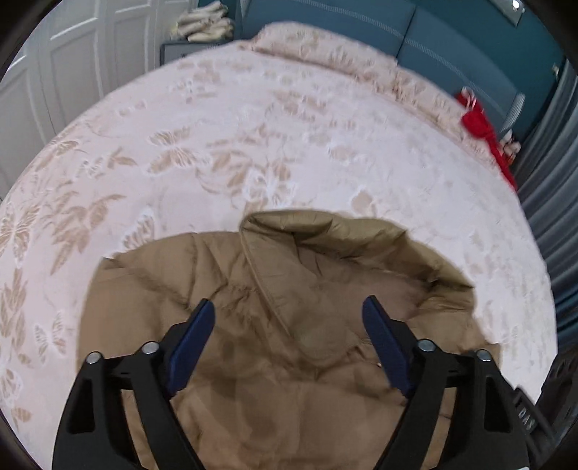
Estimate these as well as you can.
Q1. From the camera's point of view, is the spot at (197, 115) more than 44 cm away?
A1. no

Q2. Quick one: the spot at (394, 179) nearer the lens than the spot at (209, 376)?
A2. no

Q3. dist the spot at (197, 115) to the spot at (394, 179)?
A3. Looks like 37 cm.

